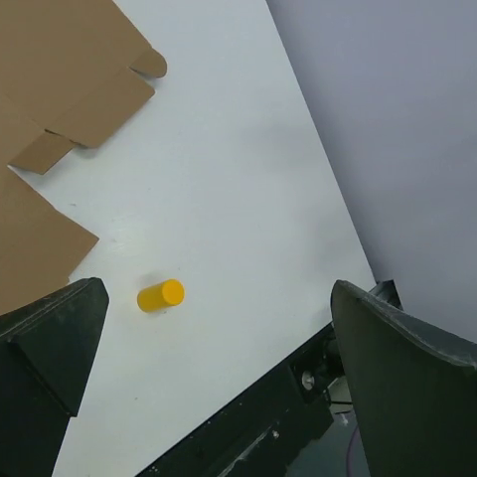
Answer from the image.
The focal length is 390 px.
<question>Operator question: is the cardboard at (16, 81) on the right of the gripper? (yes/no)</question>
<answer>No</answer>
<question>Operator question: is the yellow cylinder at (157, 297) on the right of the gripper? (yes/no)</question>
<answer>No</answer>
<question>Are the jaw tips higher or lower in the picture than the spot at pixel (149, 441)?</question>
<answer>Higher</answer>
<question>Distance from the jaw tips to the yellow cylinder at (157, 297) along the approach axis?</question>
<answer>146 millimetres</answer>
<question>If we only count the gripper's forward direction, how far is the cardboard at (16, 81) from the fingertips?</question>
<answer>334 millimetres</answer>
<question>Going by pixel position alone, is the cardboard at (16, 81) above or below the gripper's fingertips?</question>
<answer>Above</answer>
